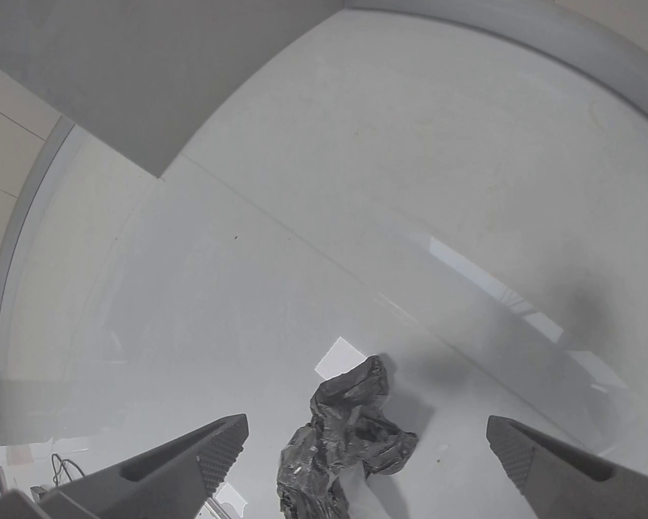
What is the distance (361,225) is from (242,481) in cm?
30.4

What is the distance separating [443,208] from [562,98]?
0.840ft

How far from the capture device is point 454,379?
18.1 centimetres

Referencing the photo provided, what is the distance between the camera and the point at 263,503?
7.75 inches

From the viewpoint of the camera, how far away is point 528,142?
221mm

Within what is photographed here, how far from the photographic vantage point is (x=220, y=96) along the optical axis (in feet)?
1.348

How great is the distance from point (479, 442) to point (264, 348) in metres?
0.223

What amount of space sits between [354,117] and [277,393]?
13.05 inches

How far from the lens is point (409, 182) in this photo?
25.3cm

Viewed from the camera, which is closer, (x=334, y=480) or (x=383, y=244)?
(x=334, y=480)

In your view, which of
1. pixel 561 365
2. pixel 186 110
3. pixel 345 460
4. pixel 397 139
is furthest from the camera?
pixel 186 110

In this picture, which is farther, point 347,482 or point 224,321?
point 224,321

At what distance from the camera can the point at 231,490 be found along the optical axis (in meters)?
0.213

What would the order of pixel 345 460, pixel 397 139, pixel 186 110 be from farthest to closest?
pixel 186 110, pixel 397 139, pixel 345 460

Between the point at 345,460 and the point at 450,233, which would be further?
the point at 450,233

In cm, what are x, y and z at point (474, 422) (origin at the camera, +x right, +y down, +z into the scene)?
(12.4, 13.5, 16.3)

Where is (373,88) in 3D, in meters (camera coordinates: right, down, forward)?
(0.060, -0.235, 0.315)

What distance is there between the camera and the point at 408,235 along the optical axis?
23.5cm

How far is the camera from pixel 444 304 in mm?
204

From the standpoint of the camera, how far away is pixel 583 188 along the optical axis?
0.185 metres

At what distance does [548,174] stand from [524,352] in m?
0.188

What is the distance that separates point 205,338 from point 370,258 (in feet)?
0.686

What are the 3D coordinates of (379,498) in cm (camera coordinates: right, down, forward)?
(4.3, 21.4, 16.5)
